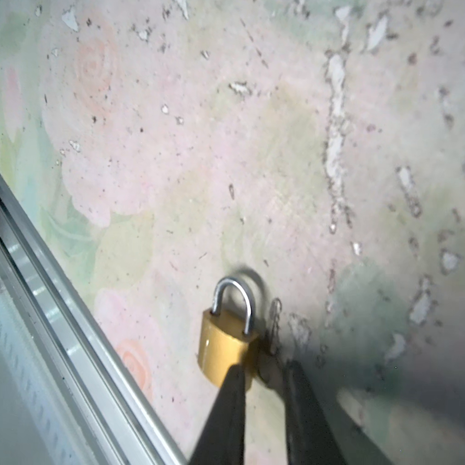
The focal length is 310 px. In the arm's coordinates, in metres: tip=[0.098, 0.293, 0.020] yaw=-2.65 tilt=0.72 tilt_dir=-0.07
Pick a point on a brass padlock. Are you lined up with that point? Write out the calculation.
Brass padlock: at (230, 339)
Spot straight below the gripper: (272, 366)
Offset right in the image ≈ -0.010 m
Offset up in the image ≈ 0.009 m
Image right, in the arm's axes = (cos(yaw), sin(yaw)) = (cos(-2.65), sin(-2.65)) = (-0.882, -0.472)
Image up, in the arm's axes = (-sin(yaw), cos(yaw)) = (0.472, -0.882)
Move = offset right × image right + offset up × image up = -0.010 × (-0.882, -0.472) + 0.009 × (0.472, -0.882) = (0.013, -0.003) m
Goal = tip + move = (0.098, 0.293) + (0.013, -0.003) = (0.111, 0.290) m
Distance to move = √(0.013² + (-0.003)²) = 0.013 m
Lined up (within 0.02 m)? 0.013 < 0.02, so yes
